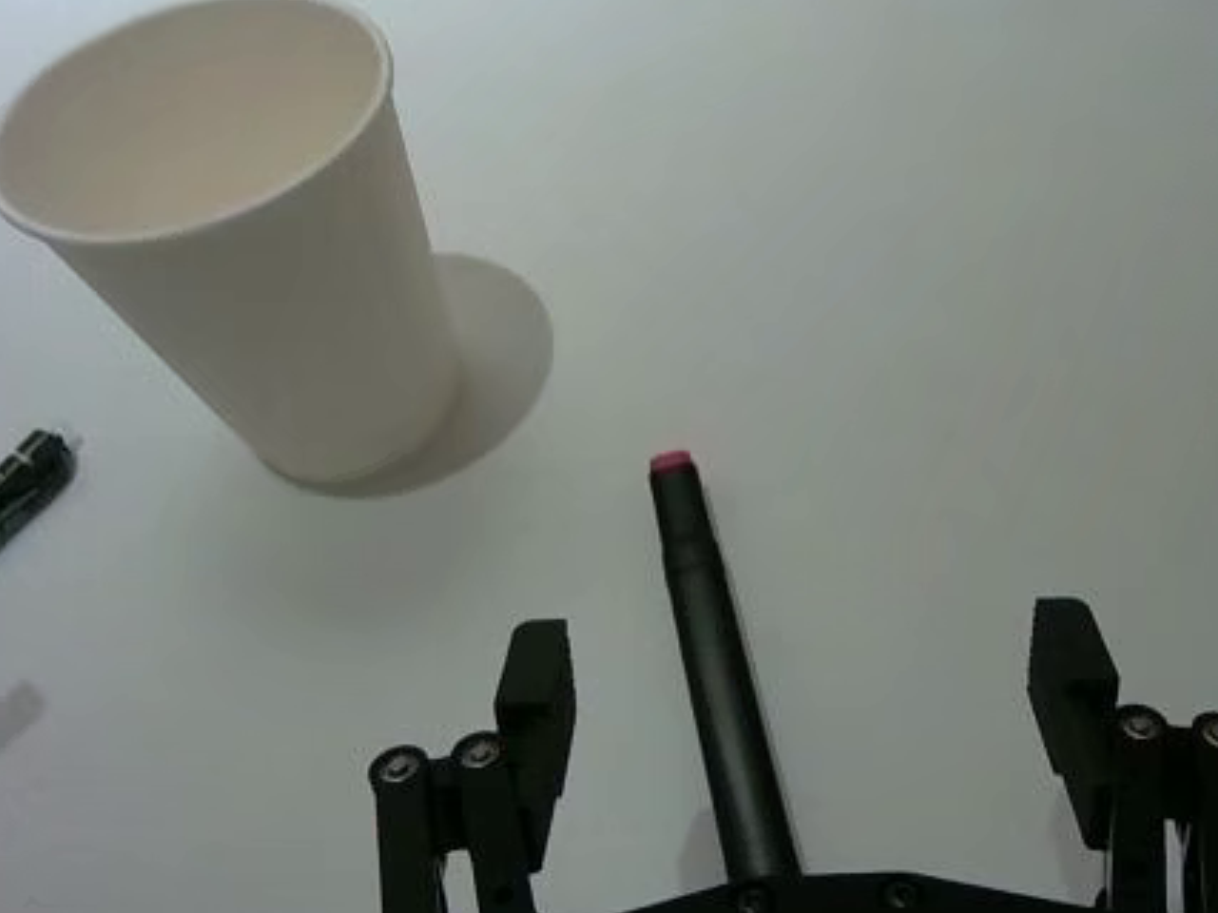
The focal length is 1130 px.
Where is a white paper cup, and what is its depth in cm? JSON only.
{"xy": [238, 241], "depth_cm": 22.8}
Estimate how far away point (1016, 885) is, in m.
0.243
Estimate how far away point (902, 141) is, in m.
0.394
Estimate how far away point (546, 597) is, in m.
0.291
